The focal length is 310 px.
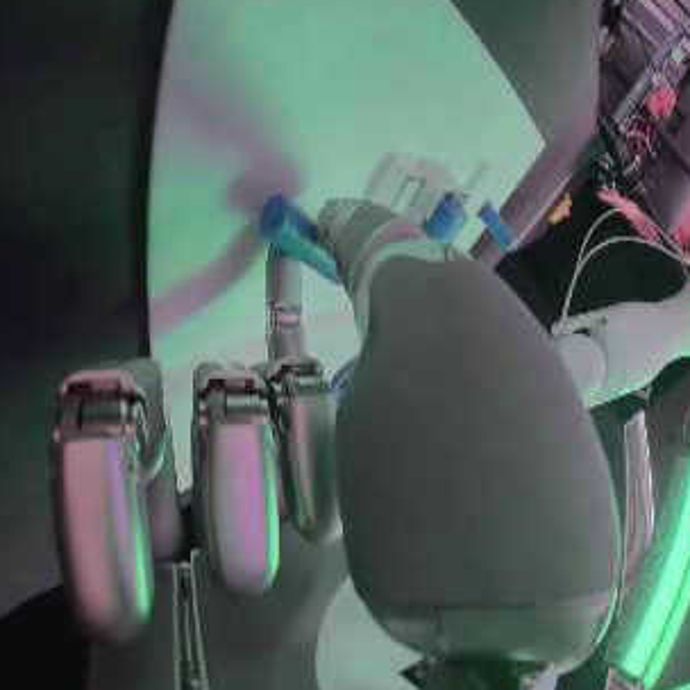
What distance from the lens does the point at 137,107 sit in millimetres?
60

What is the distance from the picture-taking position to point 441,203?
0.165m

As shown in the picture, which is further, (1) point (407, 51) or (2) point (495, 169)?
(2) point (495, 169)

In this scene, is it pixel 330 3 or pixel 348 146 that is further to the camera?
pixel 348 146

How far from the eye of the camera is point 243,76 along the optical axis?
2.81 inches

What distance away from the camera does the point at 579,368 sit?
34.5 centimetres

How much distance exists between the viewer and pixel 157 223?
0.087 m

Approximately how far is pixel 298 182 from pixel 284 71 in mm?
41

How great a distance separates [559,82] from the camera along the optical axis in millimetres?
193

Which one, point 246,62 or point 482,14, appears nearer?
point 246,62

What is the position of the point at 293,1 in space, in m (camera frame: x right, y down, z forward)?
(-0.014, -0.076, 0.063)

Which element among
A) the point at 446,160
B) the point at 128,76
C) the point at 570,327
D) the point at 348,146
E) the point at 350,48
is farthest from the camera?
the point at 570,327

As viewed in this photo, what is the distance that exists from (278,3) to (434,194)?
12.0 cm

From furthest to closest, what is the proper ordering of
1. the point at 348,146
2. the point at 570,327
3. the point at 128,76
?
the point at 570,327 → the point at 348,146 → the point at 128,76

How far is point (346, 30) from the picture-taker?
78 mm

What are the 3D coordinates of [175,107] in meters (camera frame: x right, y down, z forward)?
(-0.046, -0.051, 0.065)

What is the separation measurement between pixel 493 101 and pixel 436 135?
5.3 centimetres

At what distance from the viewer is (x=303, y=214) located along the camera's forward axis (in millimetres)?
124

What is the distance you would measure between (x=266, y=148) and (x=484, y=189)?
0.728 ft

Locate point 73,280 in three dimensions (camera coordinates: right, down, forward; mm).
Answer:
(-91, -17, 77)

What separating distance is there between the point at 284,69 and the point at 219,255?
6.3 cm

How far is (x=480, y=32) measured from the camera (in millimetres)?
108

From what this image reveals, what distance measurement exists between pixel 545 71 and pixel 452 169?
11.1 cm
